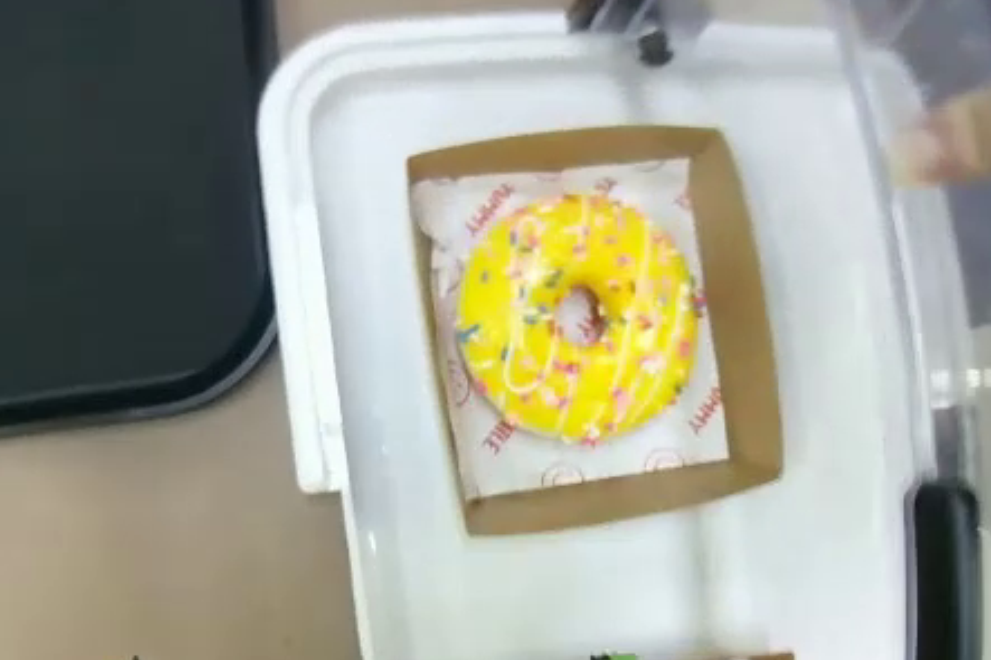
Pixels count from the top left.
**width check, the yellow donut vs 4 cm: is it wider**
Yes

